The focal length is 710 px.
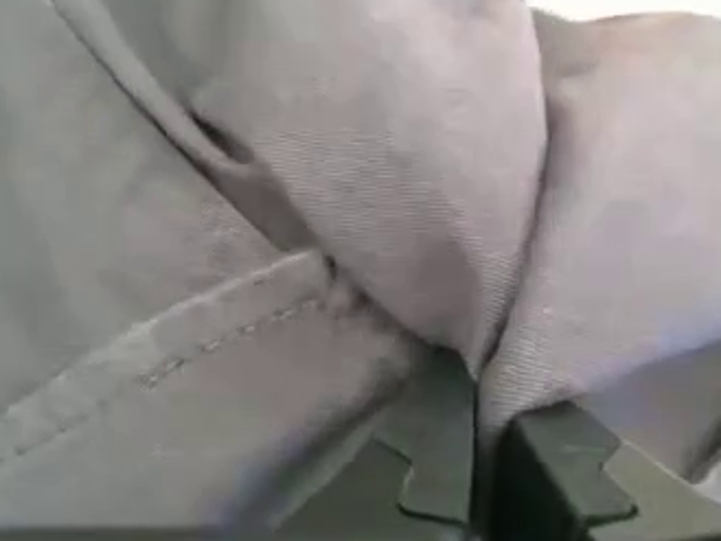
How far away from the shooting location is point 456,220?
0.350ft

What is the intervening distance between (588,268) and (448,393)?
3.3cm

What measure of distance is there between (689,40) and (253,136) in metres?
0.09

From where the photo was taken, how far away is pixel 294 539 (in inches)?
1.40

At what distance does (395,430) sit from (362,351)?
39mm

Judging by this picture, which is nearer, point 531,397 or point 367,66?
point 531,397

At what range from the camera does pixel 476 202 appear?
0.11 metres

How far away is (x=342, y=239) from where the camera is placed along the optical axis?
116 millimetres

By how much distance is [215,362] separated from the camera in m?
0.12

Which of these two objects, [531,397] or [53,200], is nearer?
[531,397]

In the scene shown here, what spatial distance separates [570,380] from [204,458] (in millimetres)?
57

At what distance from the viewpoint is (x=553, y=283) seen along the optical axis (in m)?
0.10

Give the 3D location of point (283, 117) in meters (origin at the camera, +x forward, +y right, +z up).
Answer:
(0.123, -0.013, 0.026)

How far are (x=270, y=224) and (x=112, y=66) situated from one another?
4.7 centimetres

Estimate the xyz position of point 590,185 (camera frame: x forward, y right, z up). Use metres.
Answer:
(0.113, 0.038, 0.014)

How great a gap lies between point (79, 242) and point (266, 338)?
0.05 metres

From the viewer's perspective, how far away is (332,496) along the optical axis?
0.06 metres

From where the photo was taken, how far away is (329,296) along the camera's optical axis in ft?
0.39

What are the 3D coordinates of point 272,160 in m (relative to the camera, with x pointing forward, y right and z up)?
(0.122, -0.015, 0.019)

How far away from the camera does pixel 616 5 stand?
255 mm
